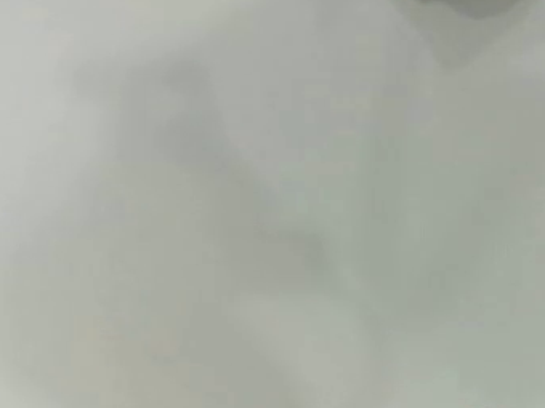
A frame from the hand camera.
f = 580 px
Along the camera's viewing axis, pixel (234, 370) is 321mm out.
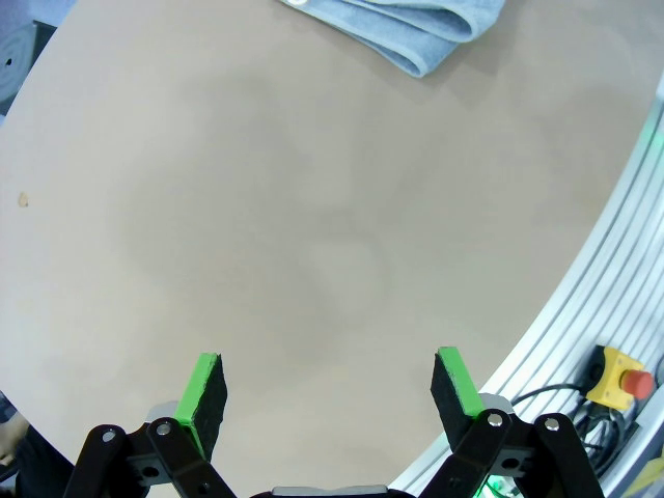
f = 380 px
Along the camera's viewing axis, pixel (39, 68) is 298mm out.
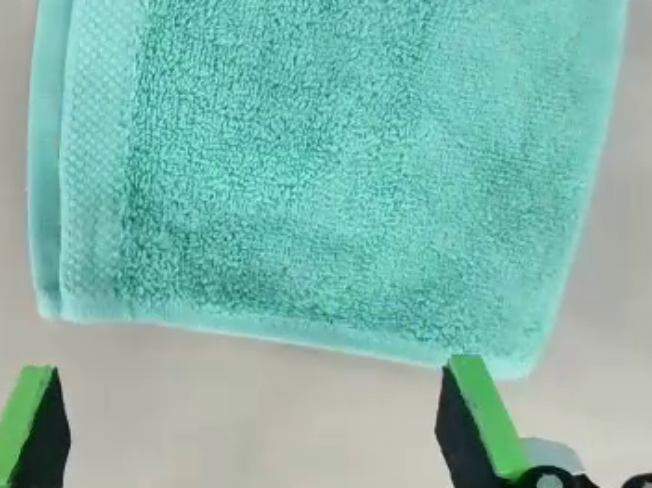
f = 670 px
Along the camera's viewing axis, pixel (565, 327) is 237mm out.
